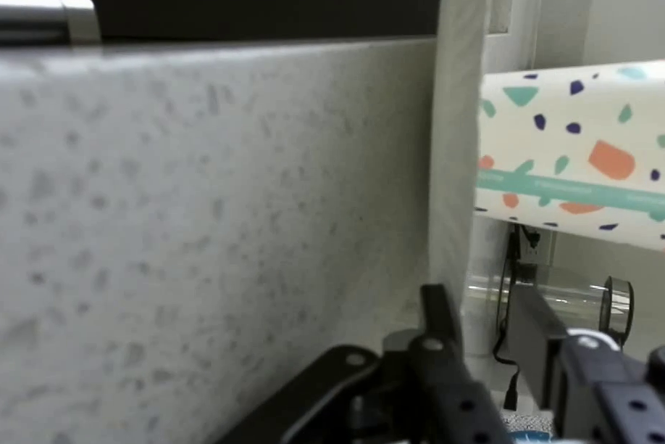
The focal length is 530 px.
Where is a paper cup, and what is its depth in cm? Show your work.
Position in the image: (618, 141)
Edge pixels: (613, 241), (620, 64)
Apparent span = sqrt((620 - 613)**2 + (241 - 64)**2) = 177 px
True span ~ 6.7 cm
Depth = focal length * true span / apparent span = 530 * 6.7 / 177 = 20.1 cm
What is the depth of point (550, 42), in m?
1.121
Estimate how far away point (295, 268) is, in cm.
12.1
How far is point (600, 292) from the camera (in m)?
1.019
